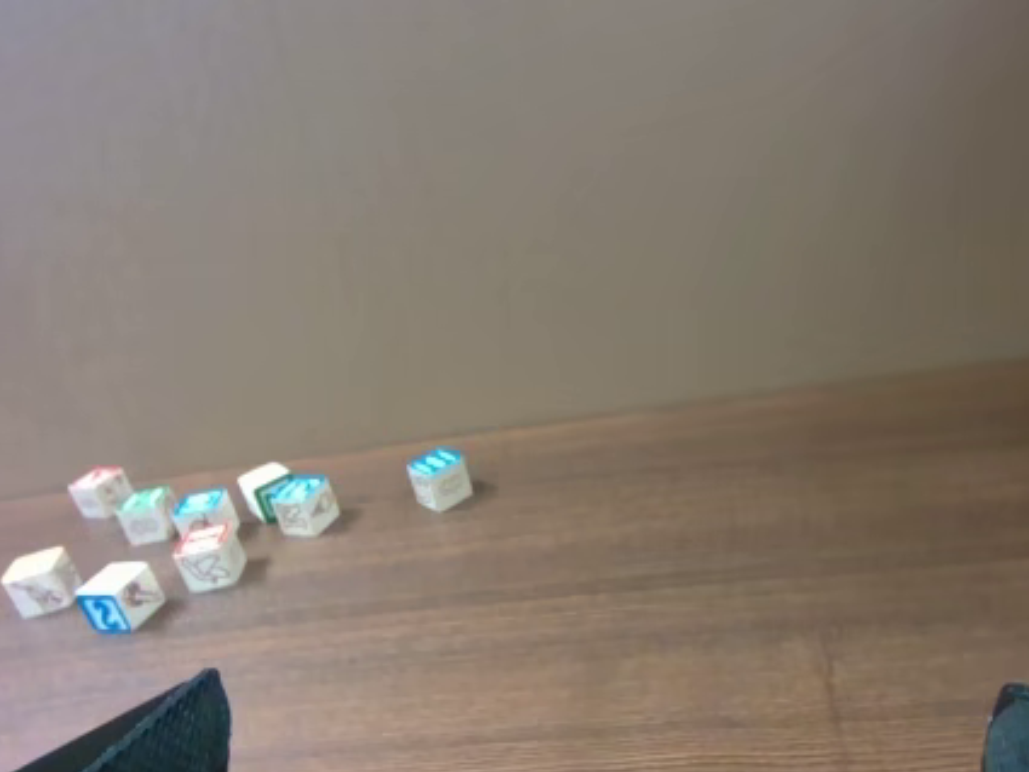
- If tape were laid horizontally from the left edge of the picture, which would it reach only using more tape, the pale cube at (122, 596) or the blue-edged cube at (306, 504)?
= the blue-edged cube
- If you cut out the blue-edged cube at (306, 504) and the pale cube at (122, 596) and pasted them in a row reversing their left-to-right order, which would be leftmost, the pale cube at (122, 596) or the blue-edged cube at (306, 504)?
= the blue-edged cube
